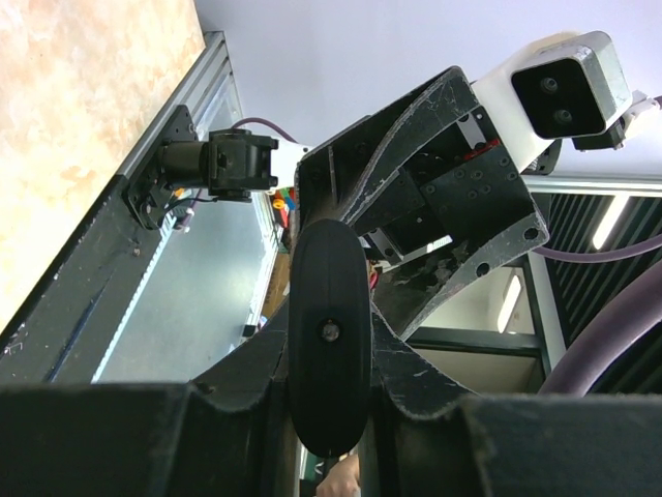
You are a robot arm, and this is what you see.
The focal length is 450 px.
(1) how about point [463, 87], is it farther than 130 millimeters from the camera
Answer in JSON.
Solution: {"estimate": true}
(2) how about point [211, 210], is it farther than 300 millimeters from the camera
Answer in JSON.
Solution: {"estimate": true}
(3) how about point [613, 106], is it farther than 90 millimeters from the camera
Answer in JSON.
Solution: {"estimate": true}
(4) how about point [84, 368], is it farther than 200 millimeters from the camera
Answer in JSON.
Solution: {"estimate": true}
(5) how about point [575, 294], is it farther than 6000 millimeters from the camera
Answer in JSON.
Solution: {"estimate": false}
